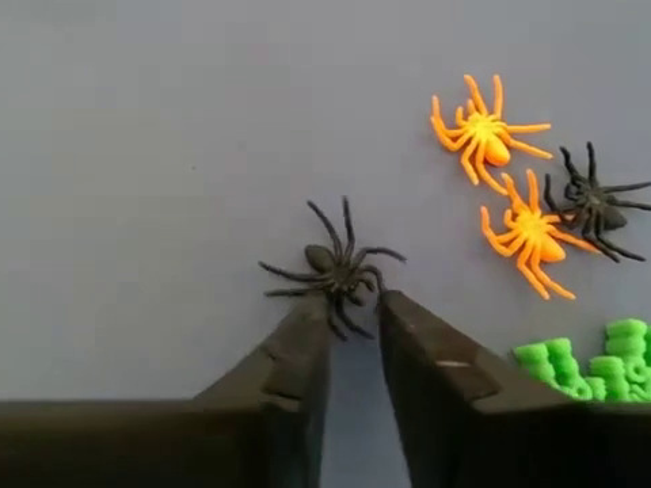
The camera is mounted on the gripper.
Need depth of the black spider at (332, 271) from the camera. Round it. Its depth is about 4 in.
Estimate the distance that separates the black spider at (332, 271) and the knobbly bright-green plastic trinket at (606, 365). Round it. approx 3 in
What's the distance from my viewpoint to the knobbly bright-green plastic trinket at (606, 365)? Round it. It's roughly 4 in from the lens.
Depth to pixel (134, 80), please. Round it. Estimated at 5 in.
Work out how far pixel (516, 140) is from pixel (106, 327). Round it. ~5 in
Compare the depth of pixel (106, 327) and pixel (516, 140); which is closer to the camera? That's pixel (106, 327).
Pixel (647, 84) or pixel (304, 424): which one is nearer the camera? Pixel (304, 424) sits closer.
